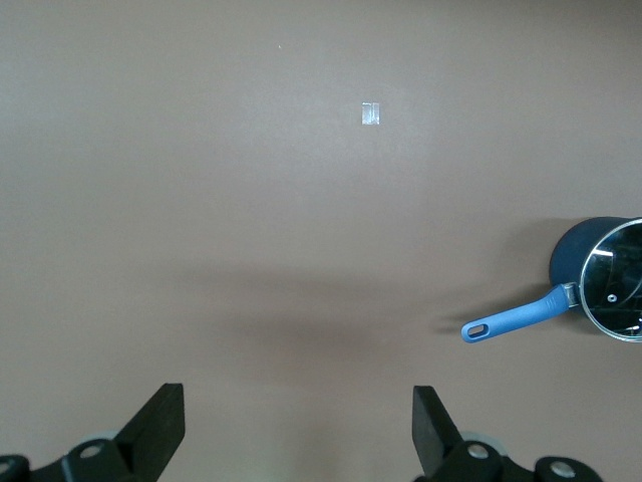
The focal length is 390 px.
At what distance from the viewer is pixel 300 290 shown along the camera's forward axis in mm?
604

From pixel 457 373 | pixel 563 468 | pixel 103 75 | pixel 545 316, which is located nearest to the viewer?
pixel 563 468

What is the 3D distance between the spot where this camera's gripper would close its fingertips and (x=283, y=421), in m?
0.528

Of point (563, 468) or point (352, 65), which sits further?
point (352, 65)

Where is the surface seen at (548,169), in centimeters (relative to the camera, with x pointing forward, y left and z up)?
(57.9, -33.6, 11.4)

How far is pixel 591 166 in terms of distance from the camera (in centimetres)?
57.9

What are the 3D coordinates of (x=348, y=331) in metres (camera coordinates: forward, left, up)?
(0.615, -0.039, -0.137)

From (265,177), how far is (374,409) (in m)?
0.411

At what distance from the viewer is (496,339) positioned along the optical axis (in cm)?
61.9

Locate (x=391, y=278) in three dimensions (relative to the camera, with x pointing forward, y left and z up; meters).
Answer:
(0.602, -0.105, -0.051)

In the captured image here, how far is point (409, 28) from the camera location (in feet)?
1.793

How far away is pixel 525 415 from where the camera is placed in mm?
638

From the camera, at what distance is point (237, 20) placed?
0.543 meters

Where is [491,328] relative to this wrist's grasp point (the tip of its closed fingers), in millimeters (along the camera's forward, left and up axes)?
(348, -231, -48)

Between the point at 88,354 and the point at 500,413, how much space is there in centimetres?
67.6

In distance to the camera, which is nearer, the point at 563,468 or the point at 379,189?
the point at 563,468

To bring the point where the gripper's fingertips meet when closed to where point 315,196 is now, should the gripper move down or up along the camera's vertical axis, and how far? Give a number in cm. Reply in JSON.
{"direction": "up", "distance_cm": 13.5}

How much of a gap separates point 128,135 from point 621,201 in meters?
0.746

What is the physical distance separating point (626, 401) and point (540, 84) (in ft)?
1.734

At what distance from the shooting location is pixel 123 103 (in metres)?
0.559

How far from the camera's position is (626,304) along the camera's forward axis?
0.537 m

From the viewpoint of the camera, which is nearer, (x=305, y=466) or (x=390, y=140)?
(x=390, y=140)

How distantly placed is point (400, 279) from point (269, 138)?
29.1 cm

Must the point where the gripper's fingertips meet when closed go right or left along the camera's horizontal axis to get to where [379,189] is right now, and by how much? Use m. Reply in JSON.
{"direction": "right", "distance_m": 0.093}

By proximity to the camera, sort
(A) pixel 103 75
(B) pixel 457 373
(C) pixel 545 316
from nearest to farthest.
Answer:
1. (C) pixel 545 316
2. (A) pixel 103 75
3. (B) pixel 457 373

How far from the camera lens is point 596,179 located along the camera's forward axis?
1.909 ft

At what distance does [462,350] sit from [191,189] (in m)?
0.493
